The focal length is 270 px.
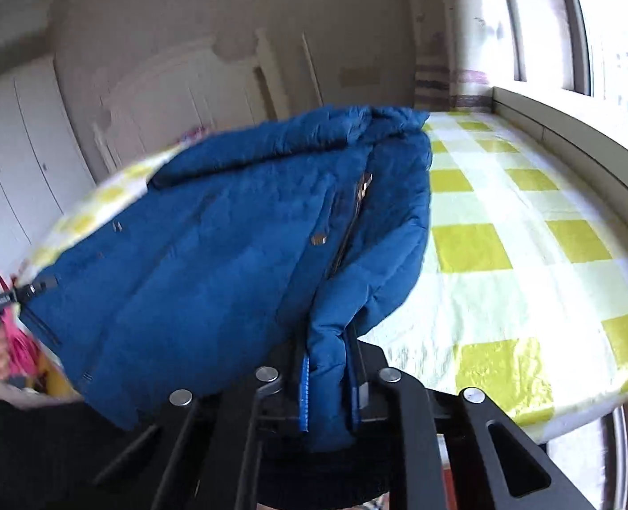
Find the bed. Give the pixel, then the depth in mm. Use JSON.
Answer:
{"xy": [538, 235], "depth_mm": 176}

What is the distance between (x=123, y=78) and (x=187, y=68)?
0.538m

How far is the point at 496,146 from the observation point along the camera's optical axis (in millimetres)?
330

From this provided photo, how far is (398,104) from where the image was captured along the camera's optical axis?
3.653ft

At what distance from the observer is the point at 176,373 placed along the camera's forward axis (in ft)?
0.422

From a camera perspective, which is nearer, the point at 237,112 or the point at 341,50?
the point at 341,50

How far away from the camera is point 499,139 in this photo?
1.140ft

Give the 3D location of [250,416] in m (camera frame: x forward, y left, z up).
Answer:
(0.062, 0.017, -0.042)

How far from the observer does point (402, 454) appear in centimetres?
4.9

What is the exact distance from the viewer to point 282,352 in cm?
9.7

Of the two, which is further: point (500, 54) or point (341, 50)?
point (341, 50)

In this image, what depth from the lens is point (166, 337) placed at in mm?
149

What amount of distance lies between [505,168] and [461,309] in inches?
9.64

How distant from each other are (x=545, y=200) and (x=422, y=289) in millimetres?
195

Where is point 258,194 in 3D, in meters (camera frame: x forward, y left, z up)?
(0.283, 0.059, 0.064)

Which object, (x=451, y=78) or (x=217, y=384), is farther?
(x=451, y=78)

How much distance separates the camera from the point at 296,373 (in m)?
0.085

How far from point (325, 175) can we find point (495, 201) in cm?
17.9
